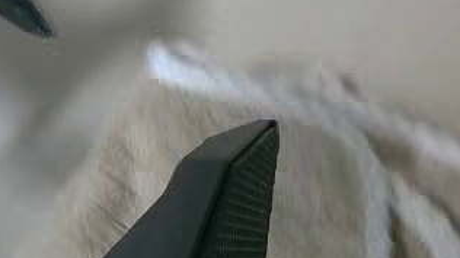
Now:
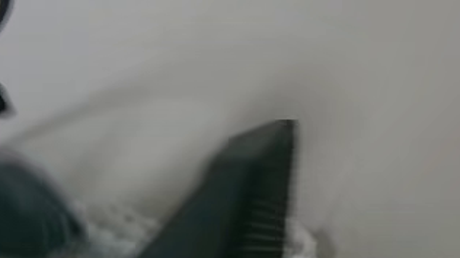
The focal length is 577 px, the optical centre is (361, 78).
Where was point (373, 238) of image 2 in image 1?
[391, 75]
